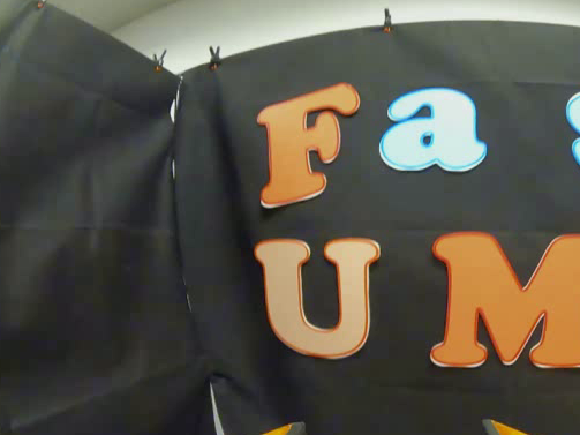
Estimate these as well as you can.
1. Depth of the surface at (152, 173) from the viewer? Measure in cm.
100 centimetres
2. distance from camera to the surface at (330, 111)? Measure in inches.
35 inches
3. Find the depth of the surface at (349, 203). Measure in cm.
82 centimetres
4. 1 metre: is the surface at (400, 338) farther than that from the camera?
No
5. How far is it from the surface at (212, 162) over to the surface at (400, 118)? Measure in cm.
55 centimetres
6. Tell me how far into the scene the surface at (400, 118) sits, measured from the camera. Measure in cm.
80 centimetres
